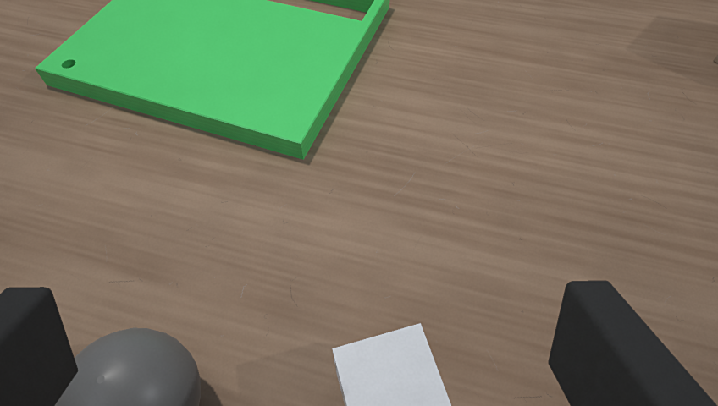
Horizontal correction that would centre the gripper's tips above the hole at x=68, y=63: 8 inches
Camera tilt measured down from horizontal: 56 degrees
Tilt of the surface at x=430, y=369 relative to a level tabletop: 0 degrees
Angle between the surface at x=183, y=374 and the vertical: 26 degrees
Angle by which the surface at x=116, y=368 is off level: 10 degrees
